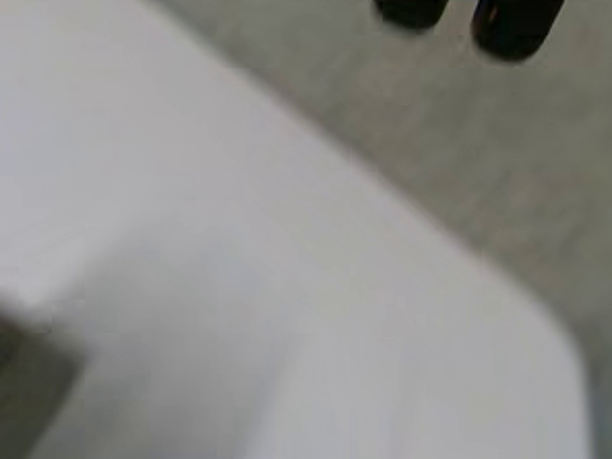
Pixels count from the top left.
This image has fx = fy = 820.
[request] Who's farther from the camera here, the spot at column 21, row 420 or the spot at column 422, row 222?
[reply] the spot at column 422, row 222
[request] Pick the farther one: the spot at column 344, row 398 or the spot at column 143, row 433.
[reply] the spot at column 344, row 398
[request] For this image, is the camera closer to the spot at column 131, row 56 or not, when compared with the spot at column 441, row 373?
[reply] no
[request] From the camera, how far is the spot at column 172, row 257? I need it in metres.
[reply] approx. 0.404 metres
